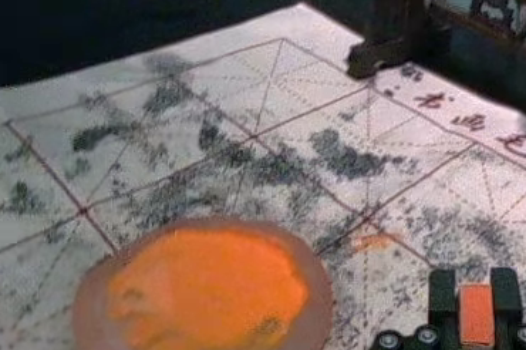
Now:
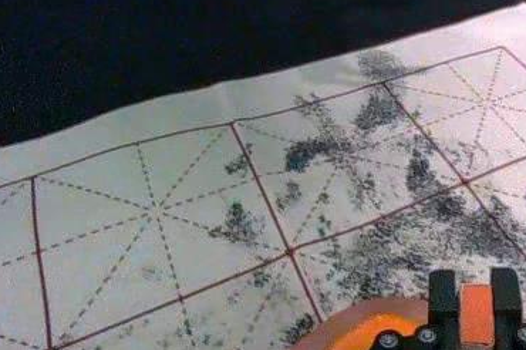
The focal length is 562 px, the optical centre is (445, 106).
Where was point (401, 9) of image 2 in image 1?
[183, 19]
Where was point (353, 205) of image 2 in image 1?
[146, 168]
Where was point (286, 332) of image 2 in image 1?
[85, 271]
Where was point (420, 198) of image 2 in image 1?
[212, 154]
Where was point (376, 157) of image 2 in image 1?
[167, 130]
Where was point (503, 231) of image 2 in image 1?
[291, 165]
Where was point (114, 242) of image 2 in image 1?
out of view
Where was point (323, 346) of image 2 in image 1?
[123, 261]
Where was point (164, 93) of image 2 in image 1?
out of view
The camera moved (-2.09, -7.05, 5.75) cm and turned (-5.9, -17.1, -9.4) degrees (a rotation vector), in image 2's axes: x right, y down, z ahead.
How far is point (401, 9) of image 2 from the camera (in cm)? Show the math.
Same point in image 1: (183, 19)
Lens distortion: small
Corrected for the turn = (183, 19) rotated by (5.9, 17.1, 9.4) degrees = (384, -58)
Disparity in y = -58 - 9 = -67 px
Pixels from centre = -58 - 106 = -164 px
Depth = (focal length · move down - pixels from centre · move ahead) / disparity = (562 · (-7.05) - (-164) · 5.75) / (-67) = (-3962.1 - (-943)) / (-67) = -3019.1 / (-67) = 45.1 cm
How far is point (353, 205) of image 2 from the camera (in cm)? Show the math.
Same point in image 1: (146, 168)
Lens distortion: small
Corrected for the turn = (146, 168) rotated by (5.9, 17.1, 9.4) degrees = (336, 75)
Disparity in y = 75 - 205 = -130 px
Pixels from centre = 75 - 106 = -31 px
Depth = (focal length · move down - pixels from centre · move ahead) / disparity = (562 · (-7.05) - (-31) · 5.75) / (-130) = (-3962.1 - (-178.25)) / (-130) = -3783.85 / (-130) = 29.1 cm
